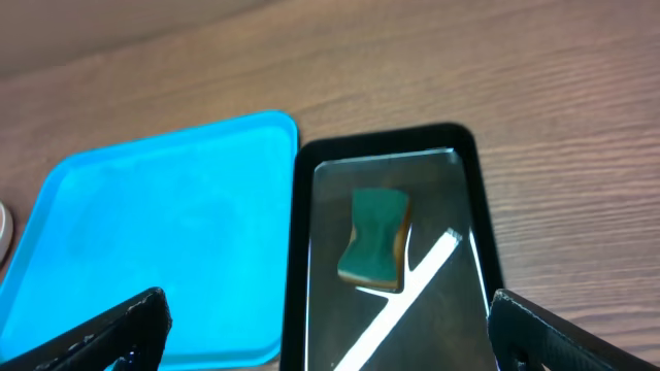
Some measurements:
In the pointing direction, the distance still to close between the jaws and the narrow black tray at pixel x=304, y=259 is 21.4 centimetres.
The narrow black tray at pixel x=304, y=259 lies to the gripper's left.
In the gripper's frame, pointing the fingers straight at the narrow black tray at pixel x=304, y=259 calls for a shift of 2.5 centimetres left and 14.5 centimetres down.
